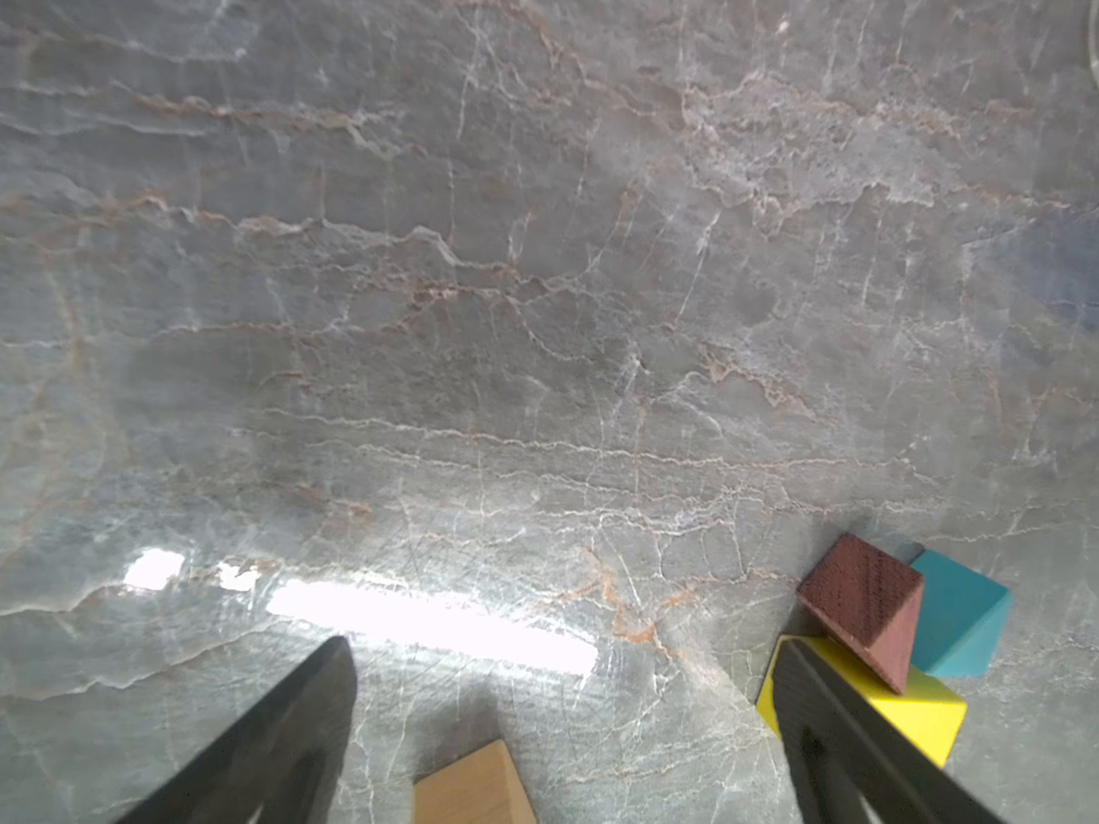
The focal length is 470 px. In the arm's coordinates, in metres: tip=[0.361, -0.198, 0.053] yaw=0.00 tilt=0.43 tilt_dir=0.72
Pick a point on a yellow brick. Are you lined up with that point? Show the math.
Yellow brick: at (929, 711)
Going straight down, the gripper lands at: (510, 559)
Offset right in the picture ≈ 0.131 m
Offset up in the picture ≈ -0.057 m
Picture right, in the arm's axes = (cos(yaw), sin(yaw)) = (cos(0.00), sin(0.00)) = (1.000, 0.000)
Picture up, in the arm's axes = (-sin(yaw), cos(yaw)) = (0.000, 1.000)
Move = offset right · picture right + offset up · picture up = 0.131 · (1.000, 0.000) + (-0.057) · (0.000, 1.000) = (0.131, -0.057) m
Goal = tip + move = (0.361, -0.198) + (0.131, -0.057) = (0.492, -0.255) m
Distance to move = √(0.131² + (-0.057)²) = 0.143 m
Lined up (within 0.02 m)? 0.143 ≥ 0.02, so no
